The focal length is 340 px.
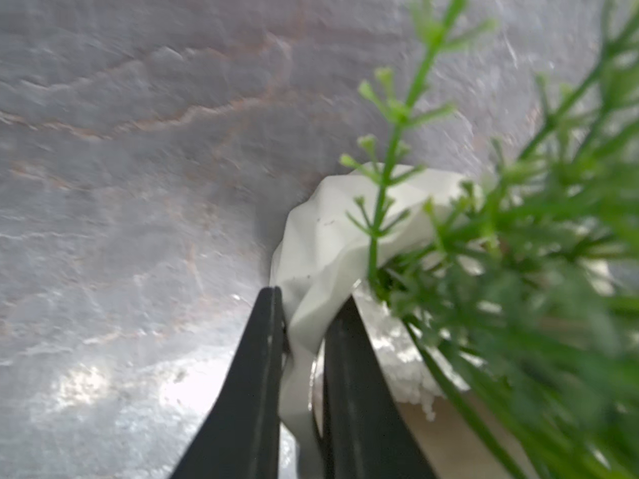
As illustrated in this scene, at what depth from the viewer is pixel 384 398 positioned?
6.5 cm

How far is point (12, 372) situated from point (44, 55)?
10.7 cm

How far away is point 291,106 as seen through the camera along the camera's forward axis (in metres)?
0.15

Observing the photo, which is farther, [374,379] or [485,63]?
[485,63]

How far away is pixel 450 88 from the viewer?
195 mm

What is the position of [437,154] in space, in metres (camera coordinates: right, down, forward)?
(0.063, -0.045, 0.191)

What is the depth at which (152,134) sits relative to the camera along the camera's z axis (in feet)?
0.42

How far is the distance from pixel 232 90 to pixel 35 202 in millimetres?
86

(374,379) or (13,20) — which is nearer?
(374,379)

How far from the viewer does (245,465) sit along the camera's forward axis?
0.05 meters

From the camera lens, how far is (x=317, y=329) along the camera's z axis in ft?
0.28

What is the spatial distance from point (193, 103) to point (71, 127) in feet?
0.15

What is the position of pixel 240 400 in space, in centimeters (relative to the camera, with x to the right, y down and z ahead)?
(-1.5, 2.7, 6.2)

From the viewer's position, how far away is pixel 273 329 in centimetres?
7.9

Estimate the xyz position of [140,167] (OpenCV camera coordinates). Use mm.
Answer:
(-71, -27, 125)

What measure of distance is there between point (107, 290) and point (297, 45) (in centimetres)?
13.0

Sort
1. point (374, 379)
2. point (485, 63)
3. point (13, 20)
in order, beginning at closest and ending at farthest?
point (374, 379) → point (13, 20) → point (485, 63)

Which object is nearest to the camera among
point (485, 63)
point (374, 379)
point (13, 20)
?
point (374, 379)

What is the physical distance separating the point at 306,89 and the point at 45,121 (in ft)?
0.35

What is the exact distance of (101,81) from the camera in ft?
0.39

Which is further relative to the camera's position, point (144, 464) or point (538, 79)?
point (538, 79)

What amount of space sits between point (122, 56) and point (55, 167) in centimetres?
4.8

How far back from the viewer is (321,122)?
0.525ft
